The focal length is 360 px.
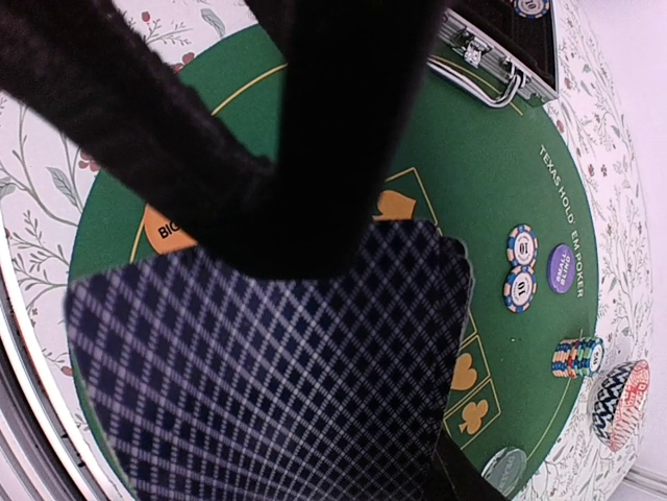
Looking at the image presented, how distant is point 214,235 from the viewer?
4.1 cm

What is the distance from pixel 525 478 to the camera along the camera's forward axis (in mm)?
292

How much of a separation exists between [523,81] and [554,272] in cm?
17.4

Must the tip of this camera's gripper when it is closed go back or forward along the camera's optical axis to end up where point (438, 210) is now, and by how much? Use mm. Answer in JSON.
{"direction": "forward", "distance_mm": 147}

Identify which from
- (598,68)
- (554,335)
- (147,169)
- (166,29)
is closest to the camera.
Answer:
(147,169)

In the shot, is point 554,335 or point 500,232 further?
point 554,335

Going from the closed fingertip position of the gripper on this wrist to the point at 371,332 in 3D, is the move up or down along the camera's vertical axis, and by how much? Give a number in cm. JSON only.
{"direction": "up", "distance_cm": 3.8}

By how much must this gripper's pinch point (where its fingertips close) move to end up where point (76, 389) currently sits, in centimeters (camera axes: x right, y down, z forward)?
(-14.8, 2.8, 6.0)

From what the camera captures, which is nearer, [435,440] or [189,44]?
[435,440]

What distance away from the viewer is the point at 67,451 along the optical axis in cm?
15.7

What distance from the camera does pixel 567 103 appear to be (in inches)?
12.57

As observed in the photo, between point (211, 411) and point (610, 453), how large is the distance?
2.138ft

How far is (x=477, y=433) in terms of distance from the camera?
0.26 meters

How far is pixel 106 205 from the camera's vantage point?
163 mm

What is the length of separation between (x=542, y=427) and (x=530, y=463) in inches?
1.75

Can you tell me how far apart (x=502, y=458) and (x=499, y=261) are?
186 millimetres

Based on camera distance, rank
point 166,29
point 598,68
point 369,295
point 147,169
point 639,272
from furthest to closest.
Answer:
point 639,272 > point 598,68 > point 166,29 > point 369,295 > point 147,169

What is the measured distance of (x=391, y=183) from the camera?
22.7cm

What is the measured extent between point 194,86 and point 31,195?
0.11 meters

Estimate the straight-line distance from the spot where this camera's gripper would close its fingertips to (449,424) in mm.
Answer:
195

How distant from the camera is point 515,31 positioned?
27.8 centimetres

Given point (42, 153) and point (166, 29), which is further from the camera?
point (166, 29)

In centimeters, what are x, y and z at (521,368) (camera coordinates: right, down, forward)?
(16.7, 10.8, 27.6)

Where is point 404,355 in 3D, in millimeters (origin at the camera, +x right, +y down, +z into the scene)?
(13, 20, 64)

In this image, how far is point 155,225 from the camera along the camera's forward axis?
0.17 m

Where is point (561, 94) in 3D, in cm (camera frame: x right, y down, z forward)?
(25.3, -17.2, 31.6)

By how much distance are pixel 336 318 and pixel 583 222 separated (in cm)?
37.2
